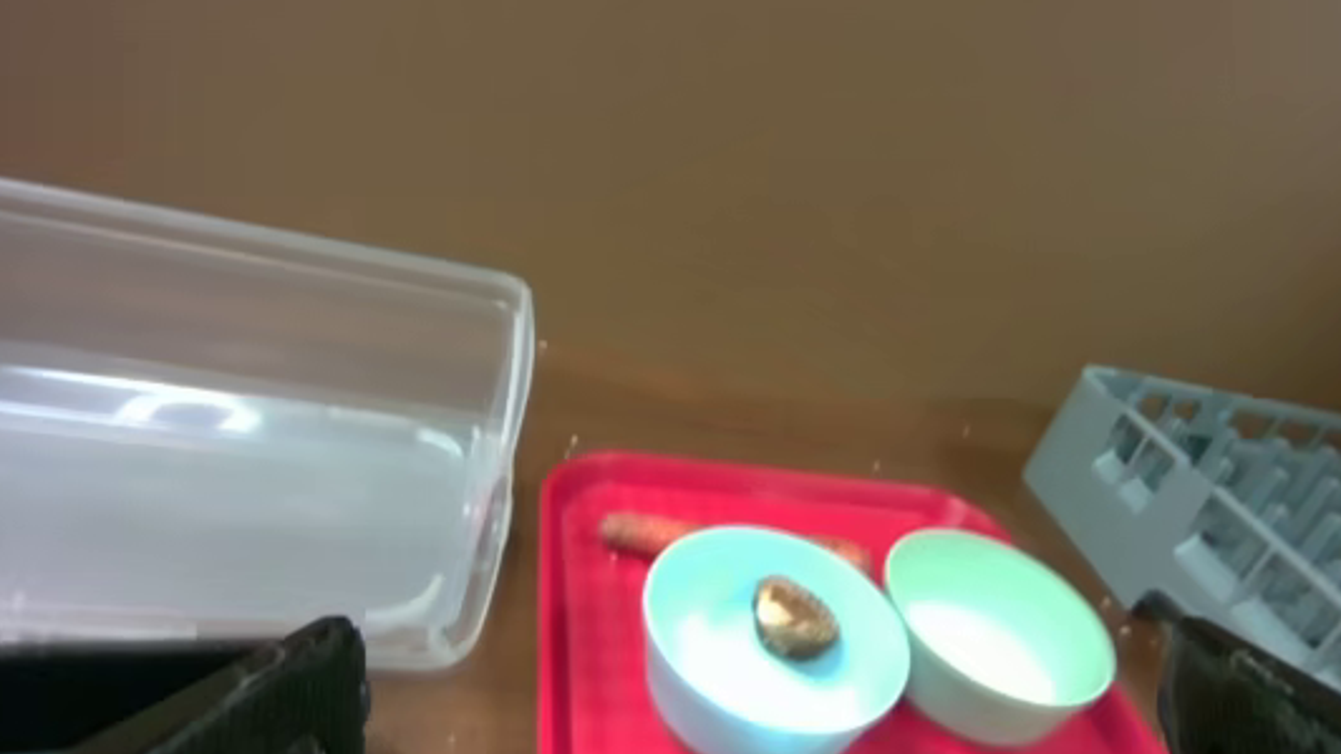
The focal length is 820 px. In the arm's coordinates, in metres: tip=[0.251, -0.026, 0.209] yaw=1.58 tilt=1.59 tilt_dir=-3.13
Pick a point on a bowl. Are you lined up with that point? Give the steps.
Bowl: at (815, 699)
Spot straight below the gripper: below the picture
Offset right in the picture ≈ 0.084 m
Offset up in the picture ≈ 0.201 m
Picture right, in the arm's axes = (cos(yaw), sin(yaw)) = (cos(1.58), sin(1.58)) = (-0.009, 1.000)
Picture up, in the arm's axes = (-sin(yaw), cos(yaw)) = (-1.000, -0.009)
Move = offset right * picture right + offset up * picture up = 0.084 * (-0.009, 1.000) + 0.201 * (-1.000, -0.009) = (-0.202, 0.082) m
Target = tip + move = (0.251, -0.026) + (-0.202, 0.082) = (0.049, 0.056) m
Distance to move = sqrt((-0.202)^2 + 0.082^2) = 0.218 m
Lined up (within 0.02 m)? 0.218 >= 0.02, so no
